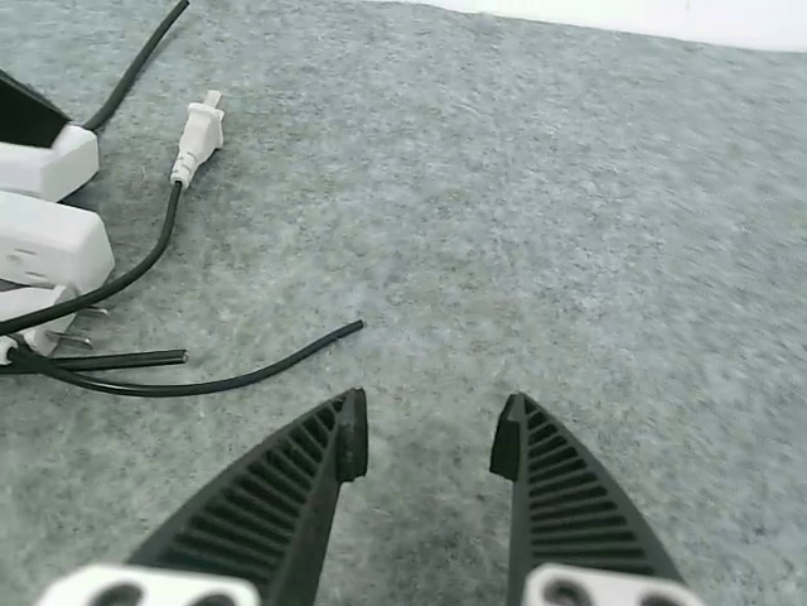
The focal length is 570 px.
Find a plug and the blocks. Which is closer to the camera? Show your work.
Plug: at (201, 128), depth ≈ 26.1 cm
Blocks: at (52, 239), depth ≈ 19.7 cm
Comparison: 19.7 < 26.1
Answer: blocks
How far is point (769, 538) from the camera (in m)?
0.192
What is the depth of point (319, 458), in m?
0.107
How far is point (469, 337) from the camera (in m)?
0.226
